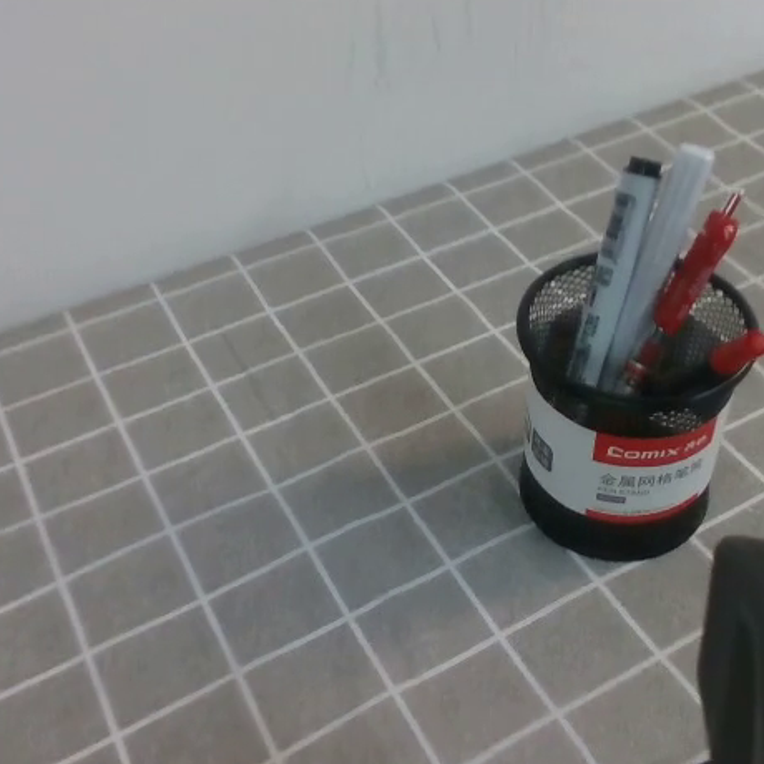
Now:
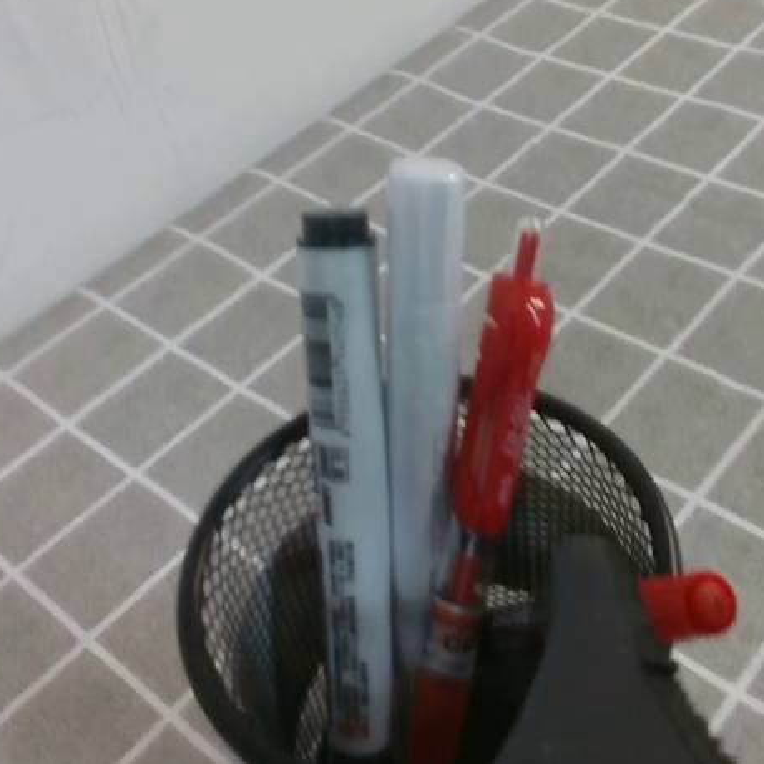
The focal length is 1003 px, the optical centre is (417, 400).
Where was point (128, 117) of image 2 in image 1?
[513, 82]
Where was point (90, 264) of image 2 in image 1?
[455, 168]
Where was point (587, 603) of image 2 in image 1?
on the gripper
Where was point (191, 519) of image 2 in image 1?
[486, 323]
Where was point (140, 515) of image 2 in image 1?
[456, 313]
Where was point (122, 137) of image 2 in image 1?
[504, 93]
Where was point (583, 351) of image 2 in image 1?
[756, 303]
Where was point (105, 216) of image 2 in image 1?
[475, 140]
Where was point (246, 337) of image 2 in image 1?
[542, 237]
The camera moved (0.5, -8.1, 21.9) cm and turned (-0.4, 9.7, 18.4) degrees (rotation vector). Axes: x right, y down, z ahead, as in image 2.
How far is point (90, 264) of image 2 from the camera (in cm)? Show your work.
Match in image 1: (455, 168)
Lens distortion: small
Without the rotation = (455, 168) rotated by (0.4, -9.7, -18.4) degrees = (209, 185)
Shift in x = 209 − 90 = 119 px
Pixels from centre = 209 − 417 = -208 px
Depth = (focal length × move right − pixels from centre × move ahead) ÷ shift = (1003 × 0.5 − (-208) × 21.9) ÷ 119 = (501.5 − (-4555.2)) ÷ 119 = 5056.7 ÷ 119 = 42.5 cm
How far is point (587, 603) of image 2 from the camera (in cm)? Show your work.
Match in image 1: it moves with the camera, so can't triangulate
Depth ≈ 9.0 cm
